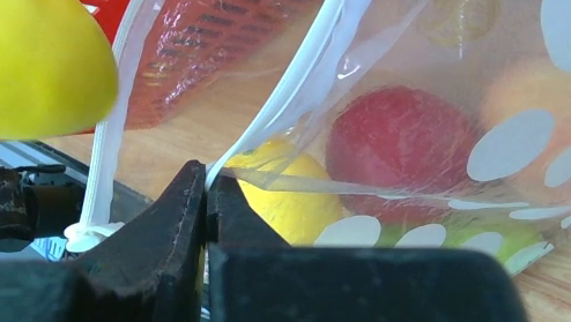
Question: what's the real distance pixel [22, 225] to pixel [30, 84]
Answer in cm. Round it. Leave out the unit.
Answer: 45

Question: Next, the distance between pixel [220, 187] and pixel [149, 167]. Answer in cm. Round it. Leave out the unit.
Answer: 43

Question: Estimate how far from the lens pixel [135, 194] is. Answer in cm. Round it. Leave out the unit.
Answer: 54

Question: I need the actual distance from pixel [439, 296] to pixel [138, 142], not the on-screen one. Answer in cm. Round it. Leave out the unit.
Answer: 54

Question: Say the depth of pixel [220, 187]. Answer in cm. Round it. Leave out the unit.
Answer: 12

